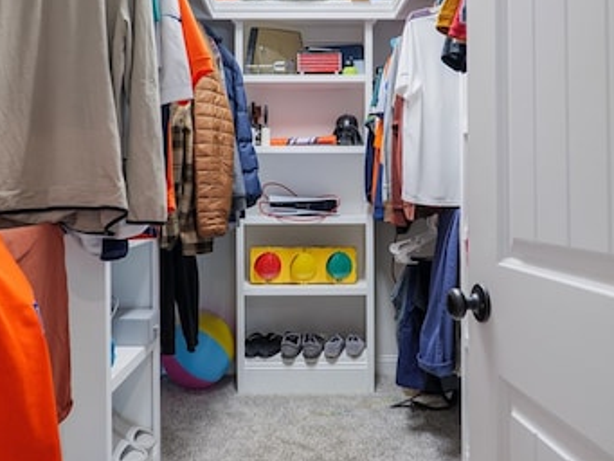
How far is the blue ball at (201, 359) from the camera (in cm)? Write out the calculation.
Opposite edges: (161, 359), (232, 359)
Physical span ≈ 34.2 cm
Span in pixels = 232 − 161 = 71 px
Focal length ≈ 460 px
Depth = focal length × physical span ÷ span in pixels = 460 × 34.2 ÷ 71 = 221.6 cm
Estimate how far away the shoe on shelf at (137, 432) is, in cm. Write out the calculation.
Opposite edges: (112, 422), (156, 444)
Physical span ≈ 15.6 cm
Span in pixels = √((156 − 112)² + (444 − 422)²) = 49 px
Depth = focal length × physical span ÷ span in pixels = 460 × 15.6 ÷ 49 = 146.4 cm
